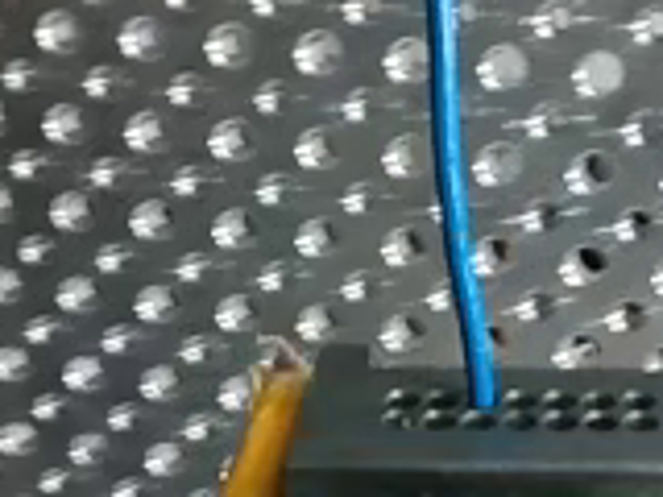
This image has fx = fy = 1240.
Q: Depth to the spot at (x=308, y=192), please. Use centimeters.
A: 28.3 cm
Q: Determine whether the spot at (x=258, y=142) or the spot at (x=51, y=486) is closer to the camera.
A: the spot at (x=258, y=142)
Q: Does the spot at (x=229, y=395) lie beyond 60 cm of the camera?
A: no
